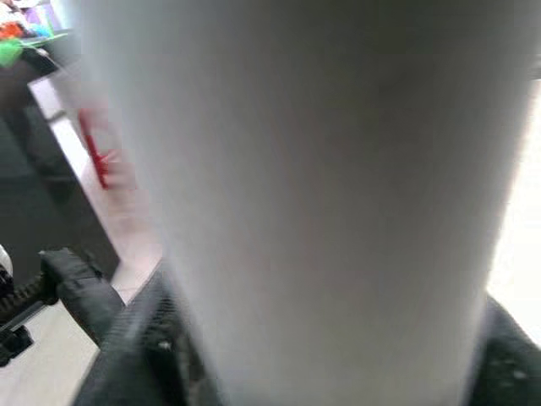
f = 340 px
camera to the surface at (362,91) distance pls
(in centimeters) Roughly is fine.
4
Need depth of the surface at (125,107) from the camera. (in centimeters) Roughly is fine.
5
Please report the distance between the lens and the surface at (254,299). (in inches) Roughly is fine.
2
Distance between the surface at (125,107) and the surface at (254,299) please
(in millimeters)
35
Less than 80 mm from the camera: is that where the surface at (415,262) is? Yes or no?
yes
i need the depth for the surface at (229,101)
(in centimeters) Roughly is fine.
4
